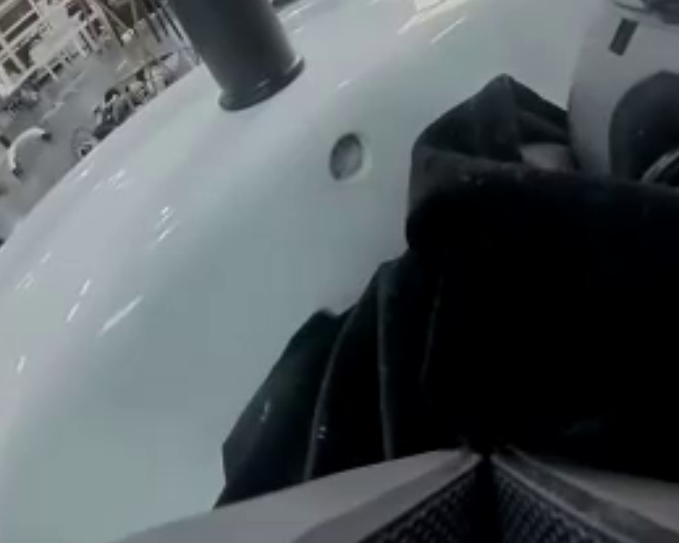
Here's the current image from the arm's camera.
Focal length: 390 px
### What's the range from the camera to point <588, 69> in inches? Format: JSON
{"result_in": 4}

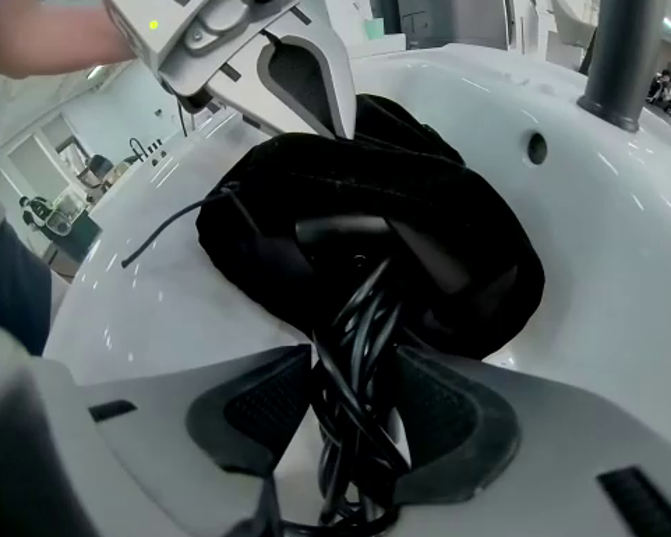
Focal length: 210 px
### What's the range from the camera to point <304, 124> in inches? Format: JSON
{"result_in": 5}

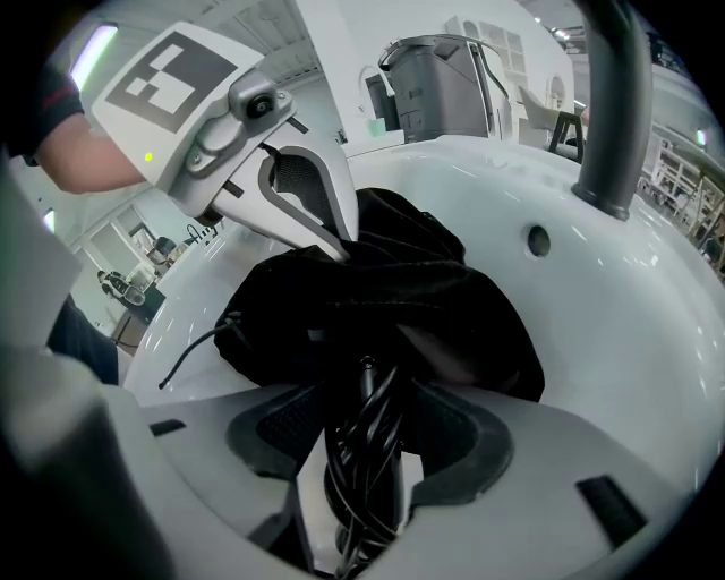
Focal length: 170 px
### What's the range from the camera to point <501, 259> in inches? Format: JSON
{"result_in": 4}

